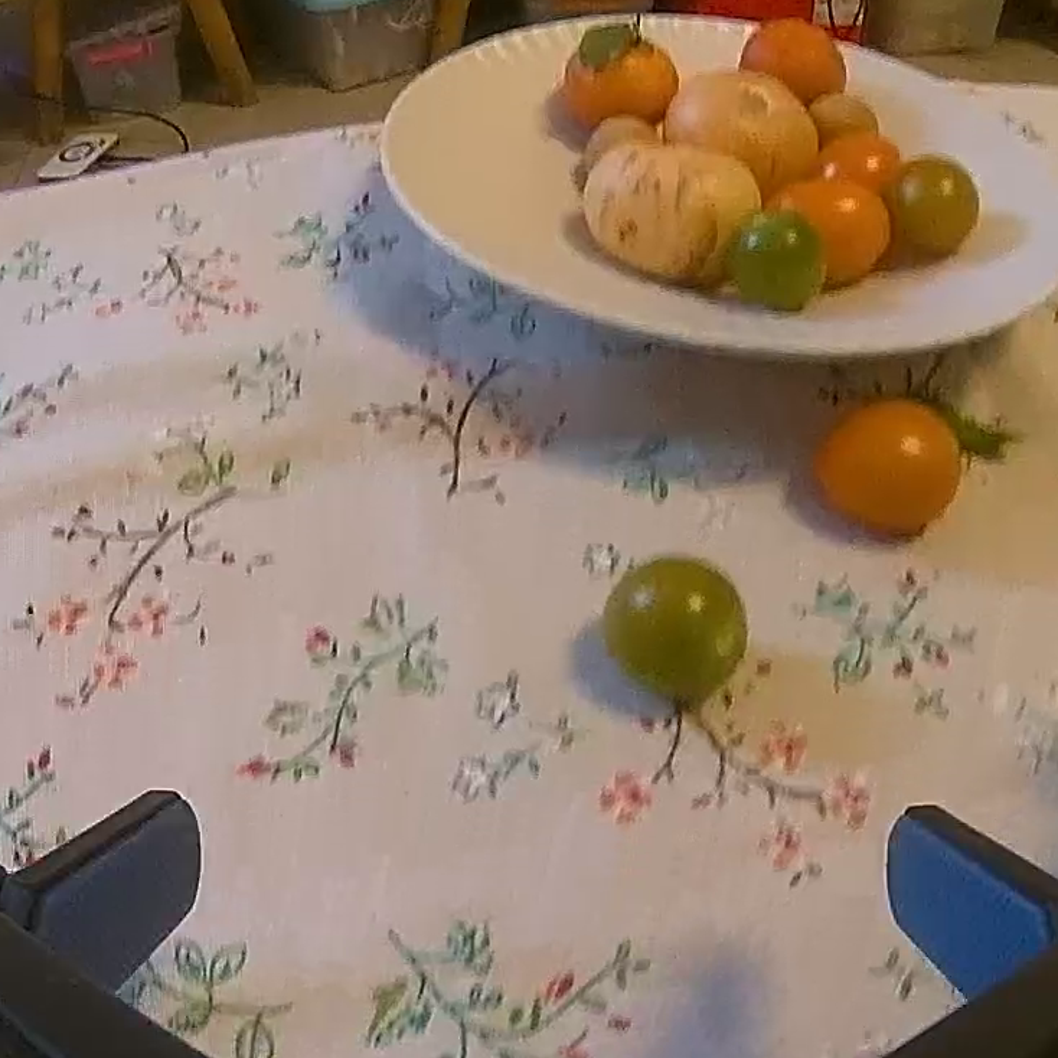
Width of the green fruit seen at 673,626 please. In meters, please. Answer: 0.030 m wide.
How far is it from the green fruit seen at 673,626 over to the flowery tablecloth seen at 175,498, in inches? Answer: ~5.0 in
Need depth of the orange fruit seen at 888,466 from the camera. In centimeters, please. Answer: About 24.2 cm.
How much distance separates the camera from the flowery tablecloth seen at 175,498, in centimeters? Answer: About 25.4 cm.
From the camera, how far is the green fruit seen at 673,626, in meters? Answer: It's 0.208 m away.
